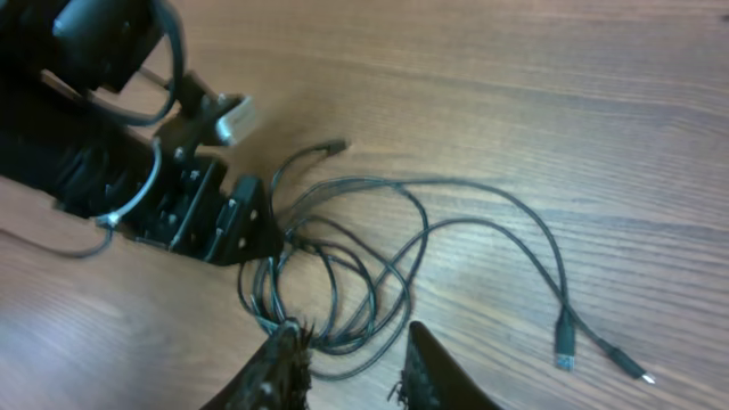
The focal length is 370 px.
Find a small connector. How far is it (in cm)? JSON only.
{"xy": [565, 336], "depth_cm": 30.7}
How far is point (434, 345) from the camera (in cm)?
7.7
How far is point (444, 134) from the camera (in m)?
0.384
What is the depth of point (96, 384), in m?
0.451
